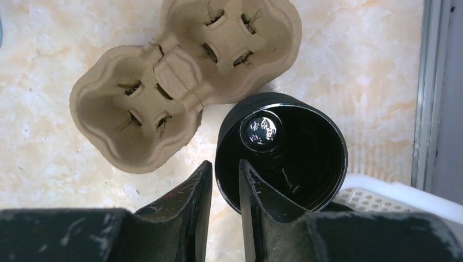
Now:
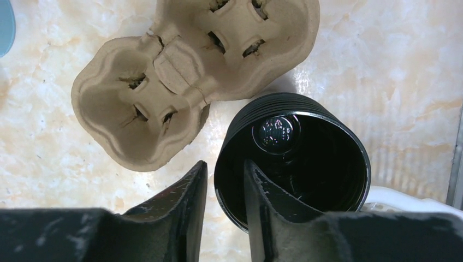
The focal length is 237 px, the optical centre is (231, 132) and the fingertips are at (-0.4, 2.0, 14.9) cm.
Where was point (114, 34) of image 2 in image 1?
[107, 44]
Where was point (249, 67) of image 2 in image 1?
[241, 74]
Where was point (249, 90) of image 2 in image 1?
[242, 94]
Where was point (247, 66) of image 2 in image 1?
[238, 74]
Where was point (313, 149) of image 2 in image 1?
[298, 145]
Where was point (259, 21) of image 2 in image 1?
[248, 35]
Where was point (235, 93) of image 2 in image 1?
[230, 97]
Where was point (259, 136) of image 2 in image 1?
[247, 136]
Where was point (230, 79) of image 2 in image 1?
[223, 86]
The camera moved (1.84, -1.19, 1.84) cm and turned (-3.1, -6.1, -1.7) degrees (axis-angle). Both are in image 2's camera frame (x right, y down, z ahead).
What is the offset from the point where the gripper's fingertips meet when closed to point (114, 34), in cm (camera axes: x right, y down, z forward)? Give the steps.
In image 1: (107, 44)
Lens distortion: small
With the camera's turn undone = (107, 44) rotated by (3.1, 6.1, 1.7) degrees = (138, 31)
Disparity in x = 138 − 114 = 24 px
Pixels from centre = 138 − 231 = -93 px
Depth = (focal length × move right − pixels from centre × move ahead) / disparity = (237 × 1.84 − (-93) × 1.84) / 24 = (436.08 − (-171.12)) / 24 = 607.2 / 24 = 25.3 cm
Right of the camera ≈ -12.7 cm
Down from the camera ≈ -10.6 cm
From the fingertips = (right, down, depth) − fingertips = (-12.7, -10.6, 25.3) − (-0.4, 2.0, 14.9) = (-12.3, -12.6, 10.4) cm
Would the fingertips close on that exact spot? no
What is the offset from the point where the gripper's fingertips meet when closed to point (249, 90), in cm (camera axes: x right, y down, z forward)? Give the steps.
In image 1: (242, 94)
Lens distortion: small
With the camera's turn undone = (242, 94) rotated by (3.1, 6.1, 1.7) degrees = (269, 81)
Disparity in x = 269 − 249 = 20 px
Pixels from centre = 269 − 231 = 38 px
Depth = (focal length × move right − pixels from centre × move ahead) / disparity = (237 × 1.84 − 38 × 1.84) / 20 = (436.08 − 69.92) / 20 = 366.16 / 20 = 18.3 cm
Right of the camera = (x − centre x) × depth / focal length = (249 − 231) × 18.3 / 237 = 1.4 cm
Down from the camera = (y − centre y) × depth / focal length = (90 − 132) × 18.3 / 237 = -3.2 cm
From the fingertips = (right, down, depth) − fingertips = (1.4, -3.2, 18.3) − (-0.4, 2.0, 14.9) = (1.8, -5.2, 3.4) cm
Would the fingertips close on that exact spot? no
